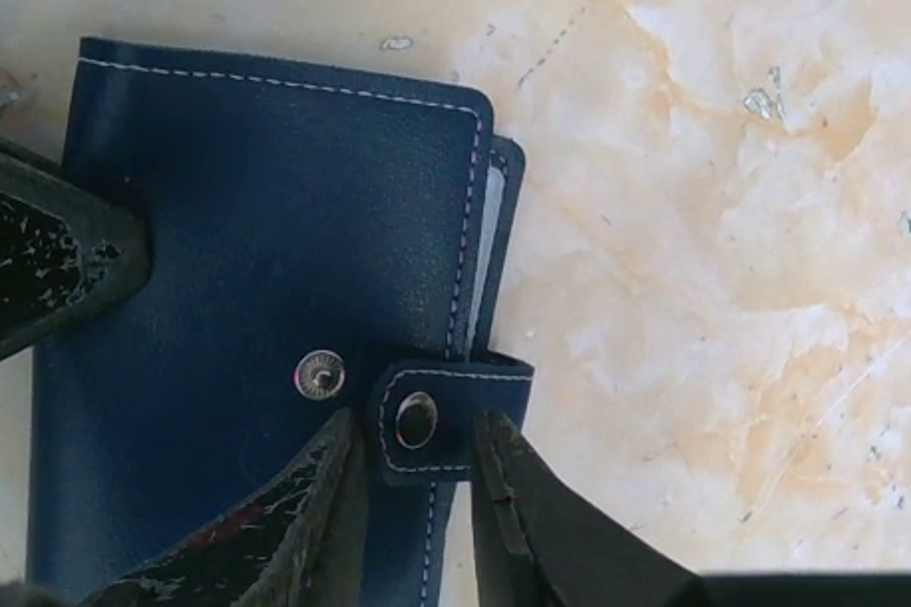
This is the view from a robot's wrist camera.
In the camera image, is the blue wallet located at <317, 180> up or down from the silver snap located at <317, 379>?
up
In this image, should the gripper shift left or right to widen the gap between itself and the silver snap located at <317, 379>?
right
Seen in this image, does the blue wallet located at <317, 180> lie left or right of the gripper?
left
